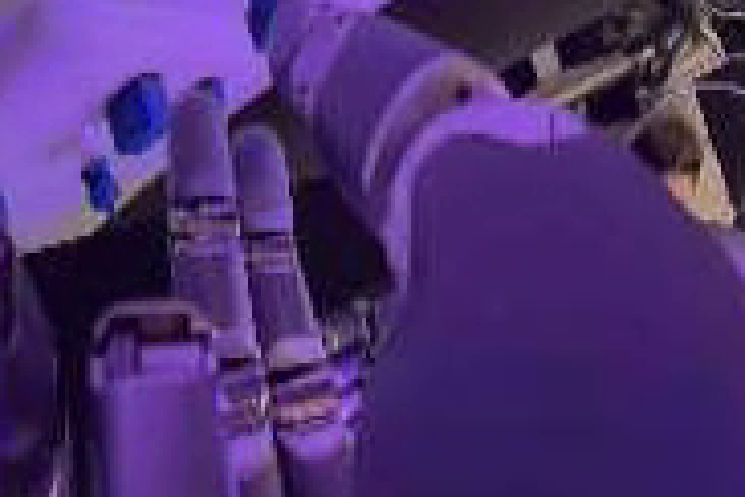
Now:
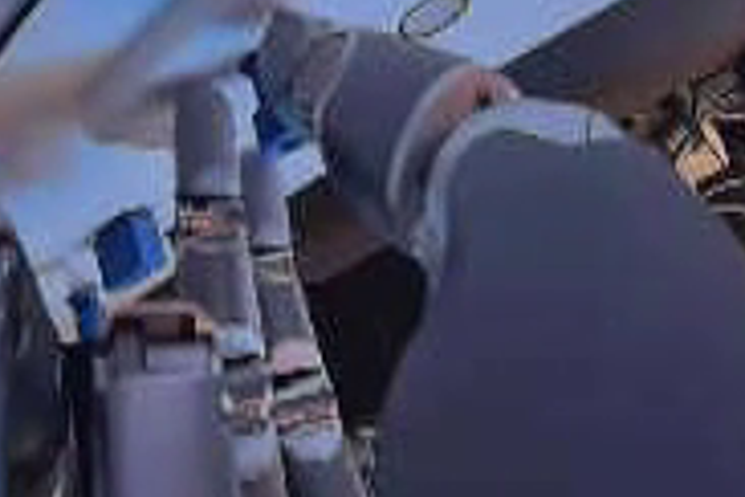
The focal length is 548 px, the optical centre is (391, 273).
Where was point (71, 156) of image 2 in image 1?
[92, 21]
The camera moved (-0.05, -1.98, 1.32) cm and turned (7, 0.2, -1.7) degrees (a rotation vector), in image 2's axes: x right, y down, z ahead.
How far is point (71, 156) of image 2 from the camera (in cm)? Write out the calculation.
Same point in image 1: (92, 21)
Lens distortion: too large to triangulate
Depth ≈ 13.0 cm
